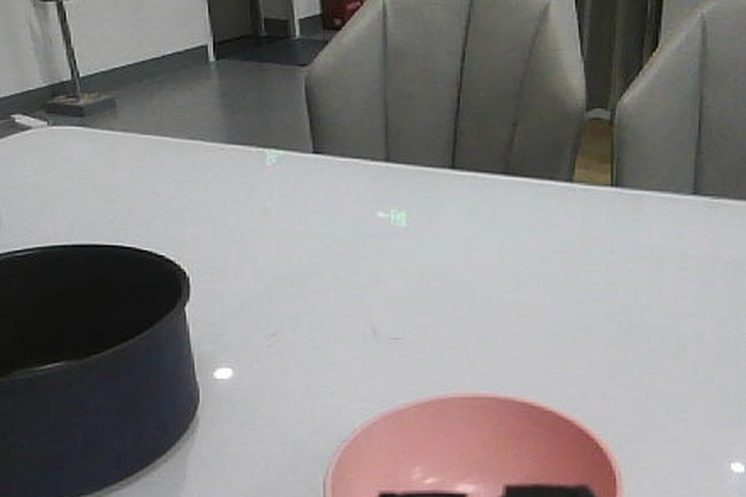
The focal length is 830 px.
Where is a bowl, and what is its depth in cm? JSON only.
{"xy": [457, 445], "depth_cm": 44.0}
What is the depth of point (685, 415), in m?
0.529
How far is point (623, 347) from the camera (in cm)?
60.6
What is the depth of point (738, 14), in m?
1.229
